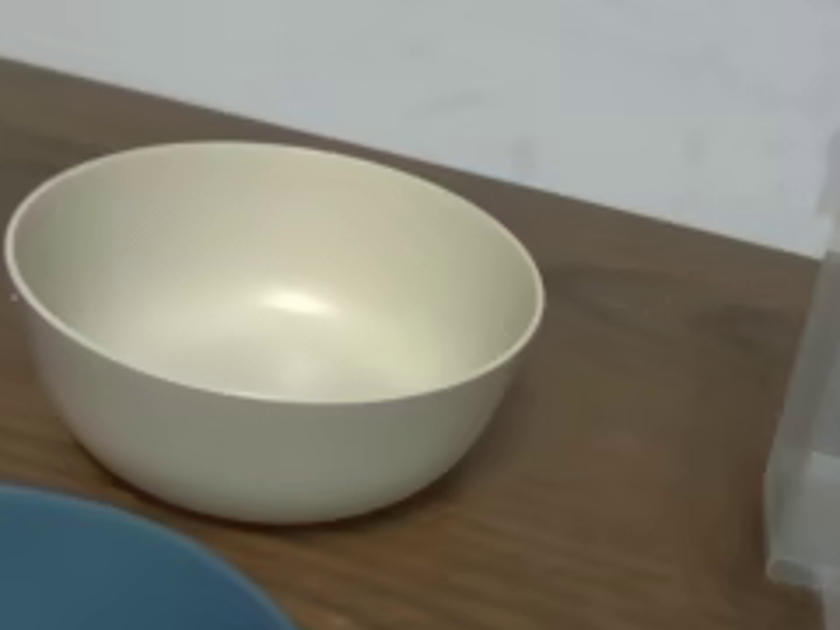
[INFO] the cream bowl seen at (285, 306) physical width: 15.0 cm
